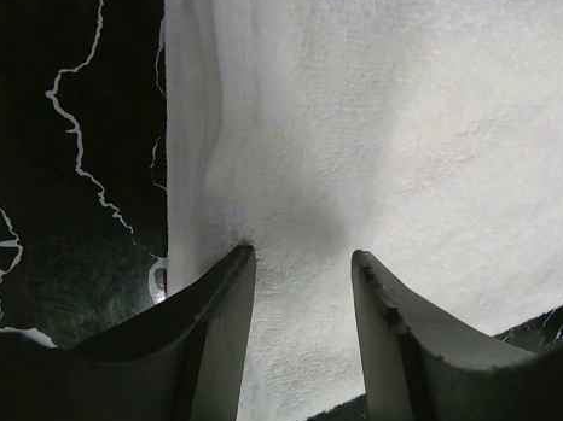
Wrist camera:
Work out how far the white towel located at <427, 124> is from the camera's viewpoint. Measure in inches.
5.9 inches
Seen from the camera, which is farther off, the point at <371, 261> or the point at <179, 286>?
the point at <179, 286>
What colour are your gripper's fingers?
Black or dark grey
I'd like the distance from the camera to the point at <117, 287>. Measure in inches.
5.7 inches
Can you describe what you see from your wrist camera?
My two gripper fingers are over a white towel lying on a dark, marble-like surface with pale veins.
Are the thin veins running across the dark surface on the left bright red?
No, the veins on the dark surface are whitish, not red.
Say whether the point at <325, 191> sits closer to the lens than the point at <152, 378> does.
no
